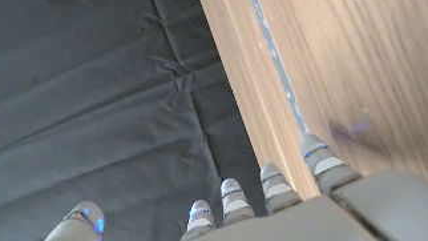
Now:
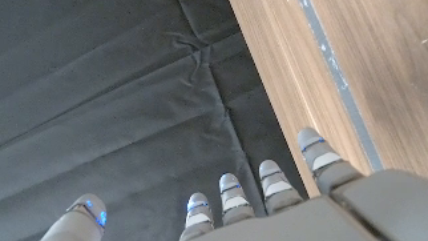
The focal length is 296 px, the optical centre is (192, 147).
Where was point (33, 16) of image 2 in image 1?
[17, 31]
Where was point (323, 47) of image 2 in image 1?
[289, 94]
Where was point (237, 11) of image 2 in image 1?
[217, 42]
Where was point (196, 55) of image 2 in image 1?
[178, 81]
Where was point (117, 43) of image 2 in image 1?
[100, 63]
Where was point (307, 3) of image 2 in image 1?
[275, 53]
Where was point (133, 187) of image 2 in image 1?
[109, 206]
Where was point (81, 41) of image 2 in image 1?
[64, 59]
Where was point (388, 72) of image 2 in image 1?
[340, 129]
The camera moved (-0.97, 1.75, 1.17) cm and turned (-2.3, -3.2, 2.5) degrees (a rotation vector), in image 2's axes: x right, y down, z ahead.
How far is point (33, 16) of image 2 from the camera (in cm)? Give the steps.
Same point in image 1: (17, 31)
Lens distortion: small, but non-square pixels can throw off triangulation
Estimated depth: about 61.0 cm
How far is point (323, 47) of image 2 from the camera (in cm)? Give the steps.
Same point in image 1: (289, 94)
Lens distortion: small, but non-square pixels can throw off triangulation
Estimated depth: about 24.2 cm
